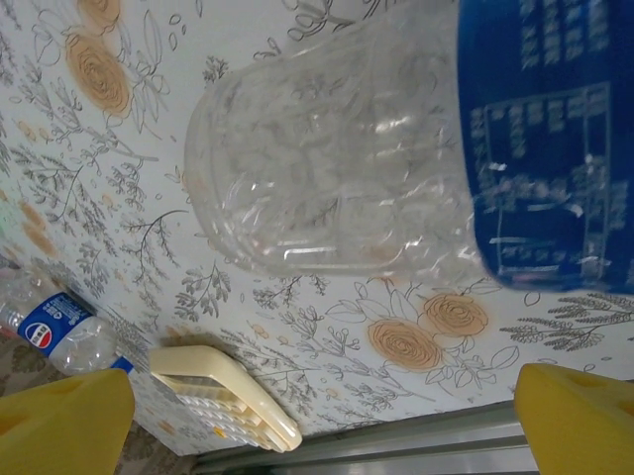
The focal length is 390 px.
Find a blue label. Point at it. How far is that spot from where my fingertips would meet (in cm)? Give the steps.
Where the fingertips would meet: pixel (324, 384), depth ≈ 9.3 cm
Blue label: pixel (60, 314), depth ≈ 39.2 cm
Forward = object depth - fingertip depth = 39.2 - 9.3 = 29.9 cm
Right of the fingertips ≈ -26.6 cm
Down from the fingertips ≈ 4.3 cm
Distance = sqrt(forward^2 + right^2 + down^2) = sqrt(29.9^2 + (-26.6)^2 + 4.3^2) = 40.2 cm
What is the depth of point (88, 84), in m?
0.192
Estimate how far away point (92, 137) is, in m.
0.218
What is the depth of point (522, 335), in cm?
16.0
